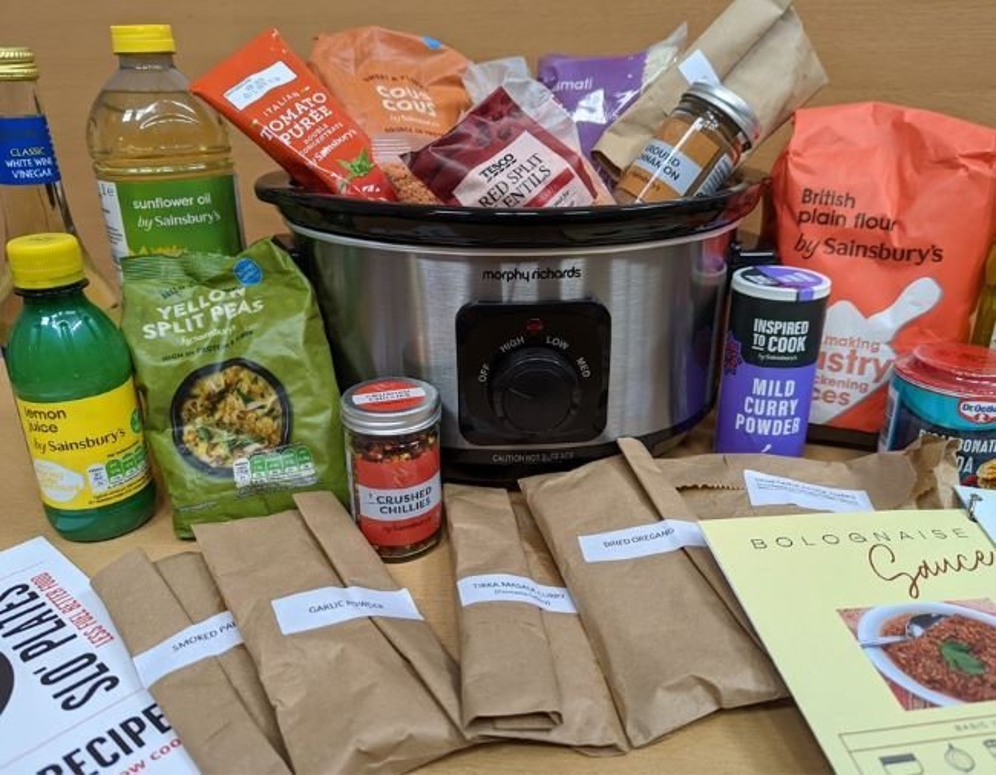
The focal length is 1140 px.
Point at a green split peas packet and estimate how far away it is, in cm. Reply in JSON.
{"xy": [232, 382], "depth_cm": 67.4}
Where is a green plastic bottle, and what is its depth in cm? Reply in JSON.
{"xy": [77, 397], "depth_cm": 63.5}
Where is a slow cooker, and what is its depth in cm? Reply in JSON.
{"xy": [527, 316], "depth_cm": 65.1}
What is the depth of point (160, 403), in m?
0.661
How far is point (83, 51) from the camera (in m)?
0.943
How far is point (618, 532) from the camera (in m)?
0.637
